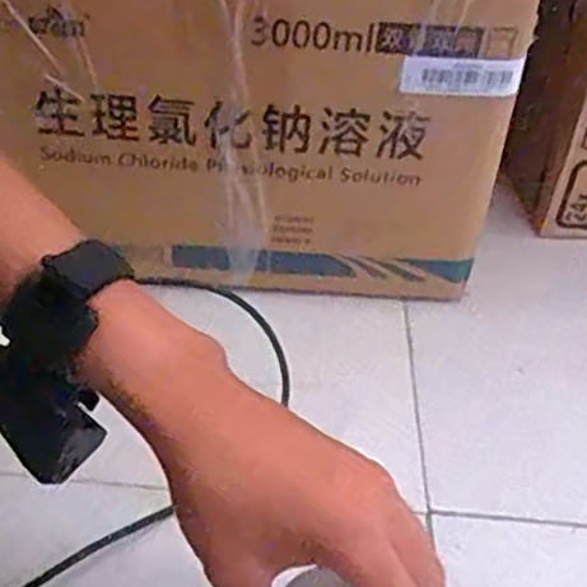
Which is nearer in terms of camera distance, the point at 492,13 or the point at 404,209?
the point at 492,13

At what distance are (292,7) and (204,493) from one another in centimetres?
31.0

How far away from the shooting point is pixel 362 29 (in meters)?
0.494

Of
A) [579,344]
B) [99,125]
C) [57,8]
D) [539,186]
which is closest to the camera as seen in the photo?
[57,8]

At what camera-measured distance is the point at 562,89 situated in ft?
2.177

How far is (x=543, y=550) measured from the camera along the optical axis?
491mm

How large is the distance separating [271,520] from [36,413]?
4.16 inches

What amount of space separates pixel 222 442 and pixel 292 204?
0.980 ft

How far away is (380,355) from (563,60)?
28.7 centimetres

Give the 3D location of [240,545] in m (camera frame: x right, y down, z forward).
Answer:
(-0.021, 0.096, 0.314)

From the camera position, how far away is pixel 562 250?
2.368 ft

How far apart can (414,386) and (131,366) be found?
0.315m

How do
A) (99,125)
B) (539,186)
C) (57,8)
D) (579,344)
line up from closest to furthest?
1. (57,8)
2. (99,125)
3. (579,344)
4. (539,186)

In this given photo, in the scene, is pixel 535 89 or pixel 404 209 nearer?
pixel 404 209

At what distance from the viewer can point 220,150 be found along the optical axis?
551 mm

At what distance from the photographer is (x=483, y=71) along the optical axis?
51.5 centimetres

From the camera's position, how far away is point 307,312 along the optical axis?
2.056 ft

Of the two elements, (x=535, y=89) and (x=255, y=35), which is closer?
(x=255, y=35)

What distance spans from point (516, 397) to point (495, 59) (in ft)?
0.784

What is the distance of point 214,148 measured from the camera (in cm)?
55.0

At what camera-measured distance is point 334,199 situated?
0.580 metres

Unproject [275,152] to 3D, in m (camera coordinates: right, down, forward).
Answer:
(-0.013, -0.100, 0.553)

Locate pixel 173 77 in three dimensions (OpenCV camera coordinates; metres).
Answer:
(-0.080, -0.145, 0.514)
